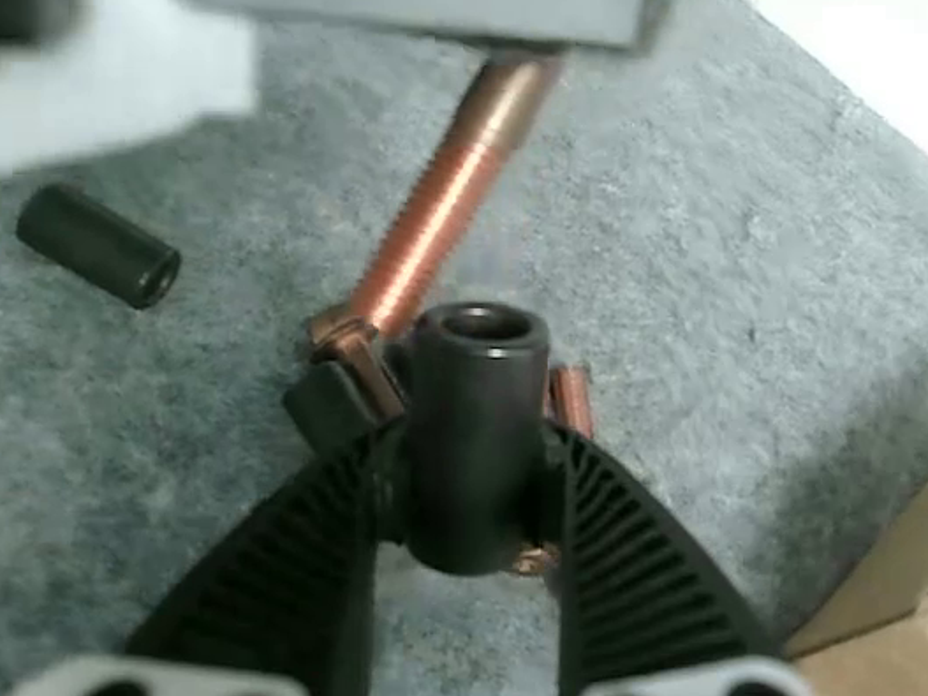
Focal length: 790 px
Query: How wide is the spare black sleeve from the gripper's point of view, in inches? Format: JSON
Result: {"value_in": 0.7}
